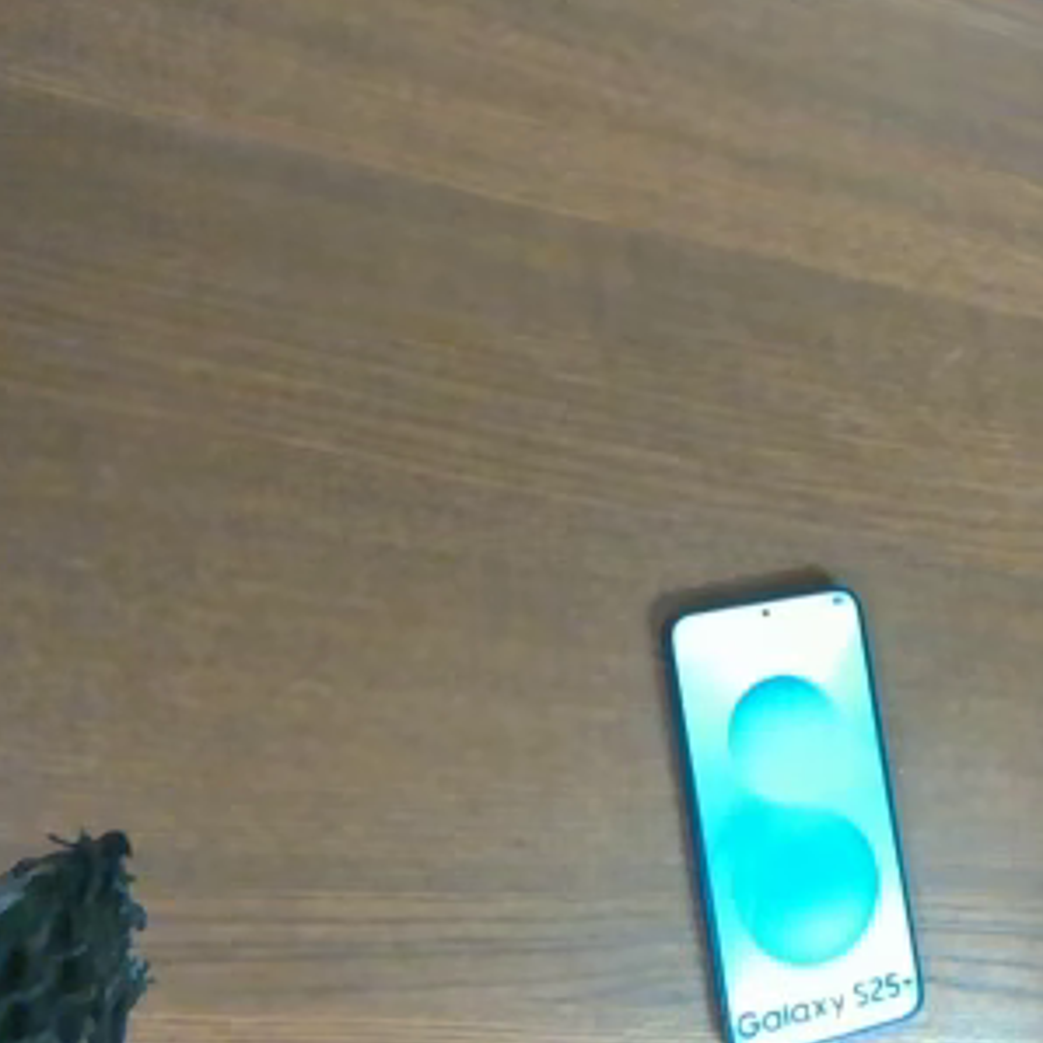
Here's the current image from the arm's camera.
<question>In the real world, how wide is the phone near (799, 855)?</question>
<answer>0.074 metres</answer>
<question>What's the biggest dimension of the phone near (799, 855)?</question>
<answer>0.158 metres</answer>
<question>Depth estimate for the phone near (799, 855), please.</question>
<answer>0.404 metres</answer>
